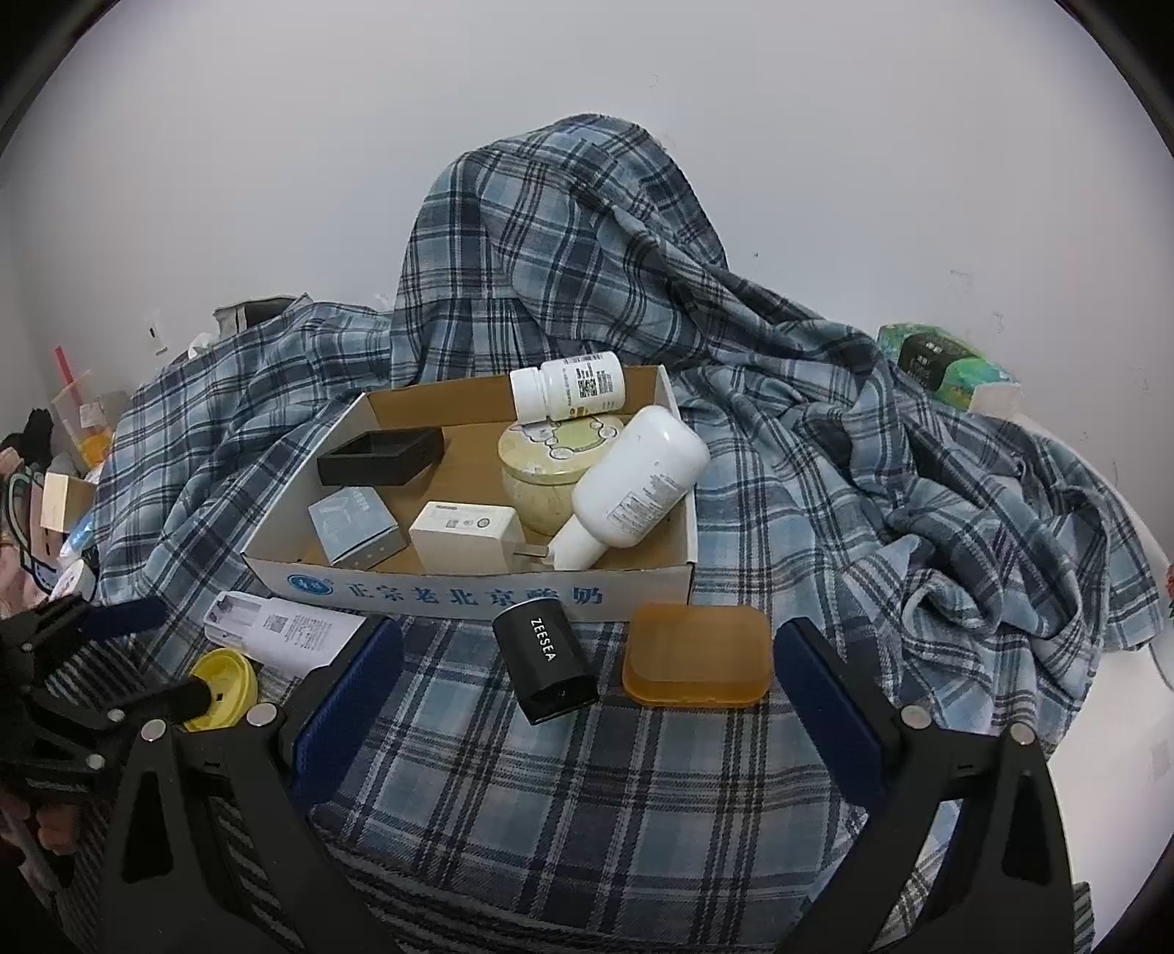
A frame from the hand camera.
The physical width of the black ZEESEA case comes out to 1.2 in.
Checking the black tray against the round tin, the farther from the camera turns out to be the black tray.
